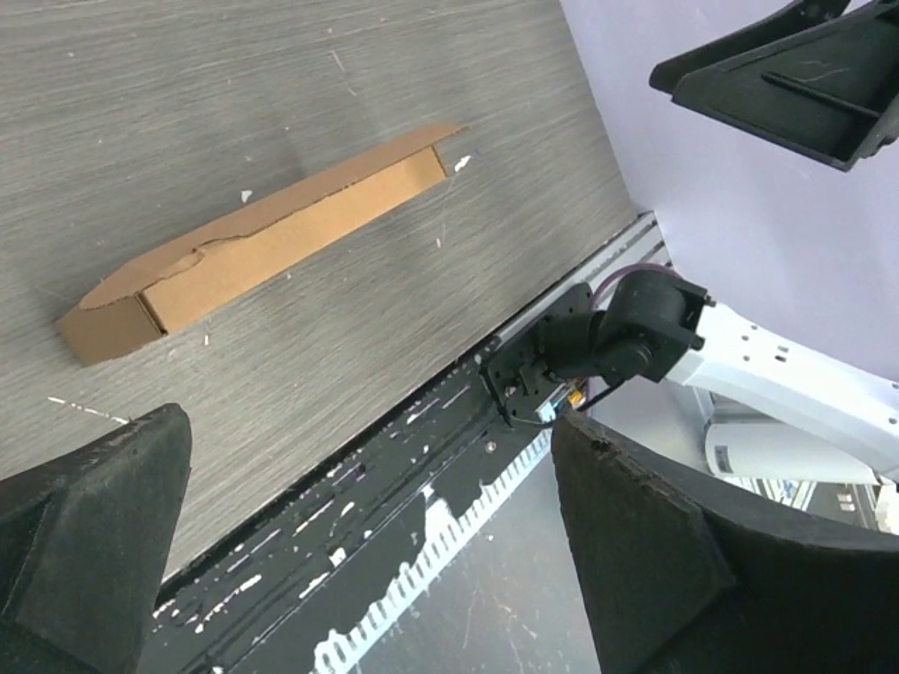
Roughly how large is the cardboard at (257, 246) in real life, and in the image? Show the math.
Actual span ≈ 23.3 cm
Edge pixels: (64, 339), (439, 159)
Apparent span = √((439 − 64)² + (339 − 159)²) = 416 px
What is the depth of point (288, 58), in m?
0.459
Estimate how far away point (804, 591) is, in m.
0.060
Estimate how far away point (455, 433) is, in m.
0.523
